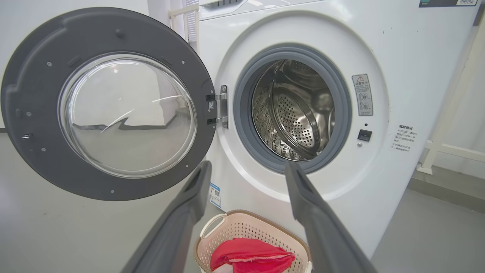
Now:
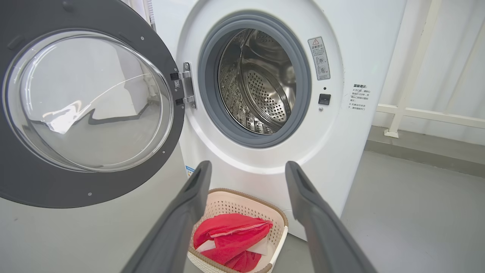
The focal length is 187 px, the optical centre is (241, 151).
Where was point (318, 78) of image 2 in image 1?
[359, 113]
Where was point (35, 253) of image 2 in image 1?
[57, 250]
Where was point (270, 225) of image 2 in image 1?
[292, 258]
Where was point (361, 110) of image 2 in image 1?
[405, 152]
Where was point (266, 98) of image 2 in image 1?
[294, 122]
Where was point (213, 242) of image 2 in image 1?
[230, 266]
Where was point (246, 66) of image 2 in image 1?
[277, 89]
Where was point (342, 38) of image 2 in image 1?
[390, 78]
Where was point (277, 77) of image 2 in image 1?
[308, 103]
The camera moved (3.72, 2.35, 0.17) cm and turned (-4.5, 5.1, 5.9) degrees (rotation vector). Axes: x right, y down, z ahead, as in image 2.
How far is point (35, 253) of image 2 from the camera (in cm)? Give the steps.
Match in image 1: (57, 250)
Lens distortion: too large to triangulate
Depth by eye ≈ 62.0 cm
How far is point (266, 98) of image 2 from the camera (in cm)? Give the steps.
Match in image 1: (294, 122)
Lens distortion: small
Without the rotation = (294, 122) rotated by (4.5, -5.1, -5.9) degrees = (273, 103)
Parallax in x = 273 − 266 = 7 px, too small to triangulate
Depth by eye ≈ 87.7 cm
